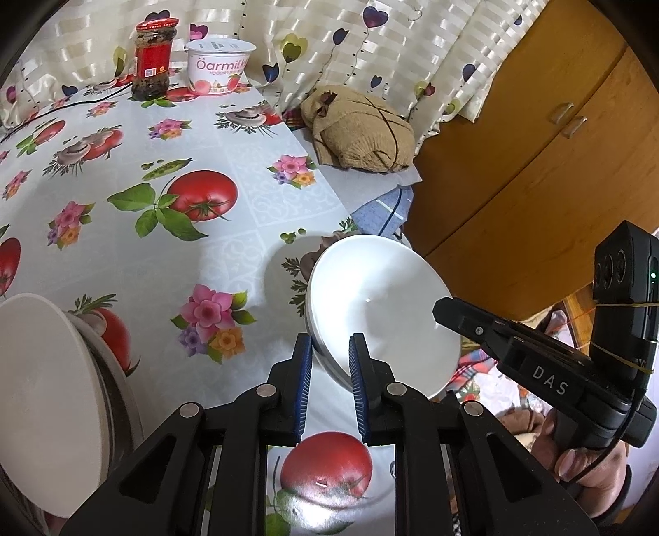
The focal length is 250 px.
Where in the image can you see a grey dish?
(118, 384)

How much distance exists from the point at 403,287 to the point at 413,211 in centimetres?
82.9

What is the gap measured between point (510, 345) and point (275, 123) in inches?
13.63

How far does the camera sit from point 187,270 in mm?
169

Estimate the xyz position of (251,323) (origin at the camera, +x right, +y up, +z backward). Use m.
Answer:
(-0.053, -0.032, -0.171)

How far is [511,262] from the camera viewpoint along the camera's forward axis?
67.0 centimetres

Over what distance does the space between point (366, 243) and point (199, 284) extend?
0.400 ft

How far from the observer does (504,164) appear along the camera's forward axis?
1.891 feet

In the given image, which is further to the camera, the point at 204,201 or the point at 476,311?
the point at 204,201

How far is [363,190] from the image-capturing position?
1.819ft

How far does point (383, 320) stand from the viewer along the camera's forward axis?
0.181 metres

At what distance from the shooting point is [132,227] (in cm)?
16.3

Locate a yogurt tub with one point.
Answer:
(218,67)

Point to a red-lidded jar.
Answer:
(153, 59)

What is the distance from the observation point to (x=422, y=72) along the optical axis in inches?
20.48

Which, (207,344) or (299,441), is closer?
(299,441)

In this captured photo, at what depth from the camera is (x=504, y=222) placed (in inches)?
25.43

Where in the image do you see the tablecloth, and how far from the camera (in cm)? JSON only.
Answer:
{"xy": [164, 165], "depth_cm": 20.2}

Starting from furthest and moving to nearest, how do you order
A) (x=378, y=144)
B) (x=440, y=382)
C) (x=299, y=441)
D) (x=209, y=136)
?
(x=378, y=144) > (x=209, y=136) > (x=440, y=382) > (x=299, y=441)

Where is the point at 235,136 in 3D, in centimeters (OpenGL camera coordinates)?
(-11.2, 17.0, -25.9)

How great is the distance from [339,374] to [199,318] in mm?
104
